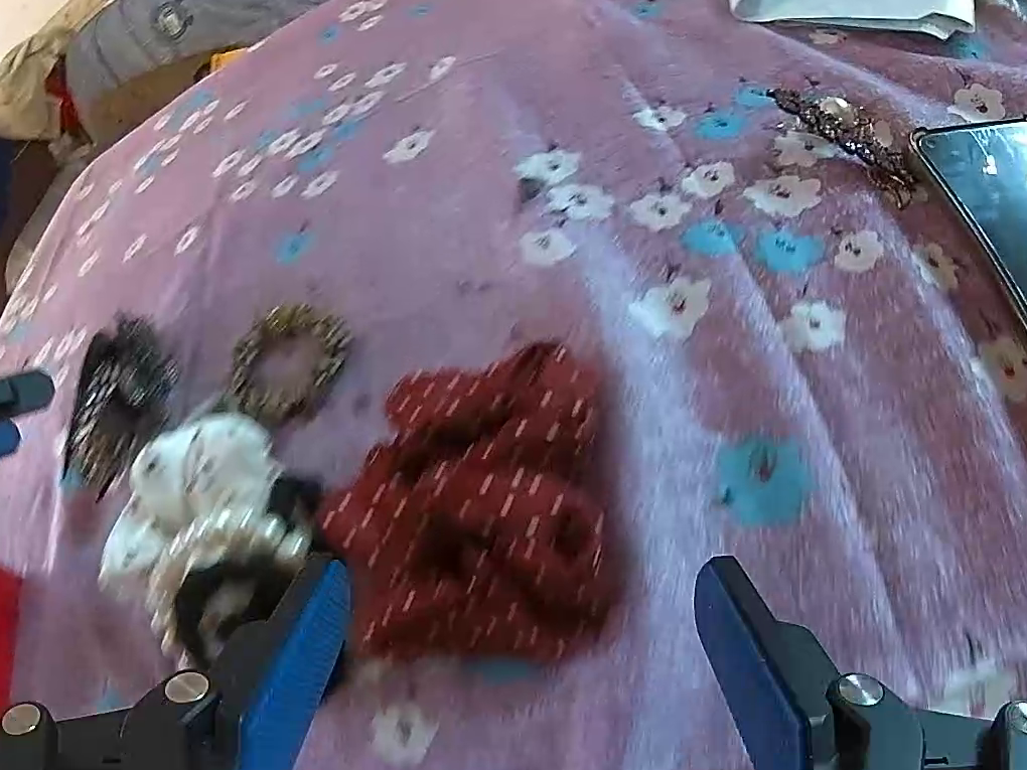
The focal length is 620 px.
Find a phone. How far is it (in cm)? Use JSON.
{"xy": [1004, 171], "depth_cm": 15.8}
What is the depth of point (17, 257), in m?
1.303
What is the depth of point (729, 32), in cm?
25.2
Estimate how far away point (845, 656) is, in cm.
12.7
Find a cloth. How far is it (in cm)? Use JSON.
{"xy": [467, 530], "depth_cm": 15.0}
